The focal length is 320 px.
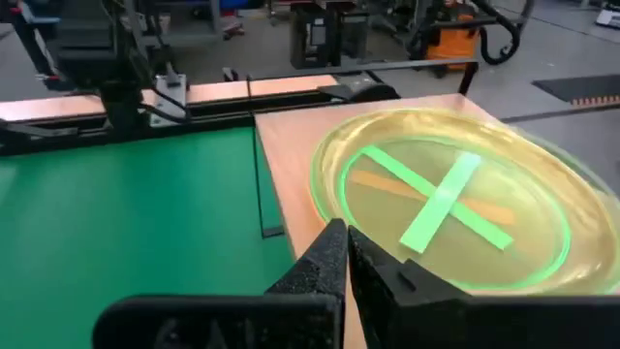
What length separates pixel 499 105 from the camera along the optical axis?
237.8 centimetres

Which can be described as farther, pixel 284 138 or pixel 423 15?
pixel 423 15

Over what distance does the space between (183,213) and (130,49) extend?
0.234m

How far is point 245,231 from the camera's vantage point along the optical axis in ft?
1.104

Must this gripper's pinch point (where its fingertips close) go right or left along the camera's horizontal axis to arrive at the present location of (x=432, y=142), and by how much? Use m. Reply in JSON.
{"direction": "right", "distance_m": 0.072}

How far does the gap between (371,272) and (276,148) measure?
0.147 metres

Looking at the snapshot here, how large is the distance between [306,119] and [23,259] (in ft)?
1.000

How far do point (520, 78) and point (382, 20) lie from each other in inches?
55.93

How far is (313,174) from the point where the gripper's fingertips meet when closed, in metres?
0.070

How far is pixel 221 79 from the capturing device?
2453mm

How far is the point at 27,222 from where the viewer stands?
332mm

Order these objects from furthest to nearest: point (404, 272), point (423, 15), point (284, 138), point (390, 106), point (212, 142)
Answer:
1. point (423, 15)
2. point (212, 142)
3. point (390, 106)
4. point (284, 138)
5. point (404, 272)

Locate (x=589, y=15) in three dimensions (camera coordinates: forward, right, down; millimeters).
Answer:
(4298, 3842, -2212)

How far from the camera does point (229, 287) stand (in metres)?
0.286

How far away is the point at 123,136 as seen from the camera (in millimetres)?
449

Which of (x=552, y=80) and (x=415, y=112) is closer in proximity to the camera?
(x=415, y=112)

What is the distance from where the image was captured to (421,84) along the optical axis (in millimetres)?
2537

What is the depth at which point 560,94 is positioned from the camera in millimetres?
2539

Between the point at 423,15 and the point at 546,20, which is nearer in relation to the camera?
the point at 423,15

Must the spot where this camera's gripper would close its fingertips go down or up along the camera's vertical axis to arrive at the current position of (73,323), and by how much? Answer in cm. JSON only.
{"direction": "down", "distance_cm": 10.3}

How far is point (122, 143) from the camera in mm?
448

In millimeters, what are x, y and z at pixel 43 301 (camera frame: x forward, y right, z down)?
(268, -231, 108)

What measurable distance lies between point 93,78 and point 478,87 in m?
2.840

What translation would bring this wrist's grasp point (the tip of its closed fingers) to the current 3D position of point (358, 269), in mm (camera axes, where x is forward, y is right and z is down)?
(-24, 2, 7)

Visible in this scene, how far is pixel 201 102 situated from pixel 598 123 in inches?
114.57

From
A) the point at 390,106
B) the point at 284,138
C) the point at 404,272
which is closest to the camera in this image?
the point at 404,272

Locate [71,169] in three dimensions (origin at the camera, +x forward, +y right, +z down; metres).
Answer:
(0.401, -0.310, -0.008)
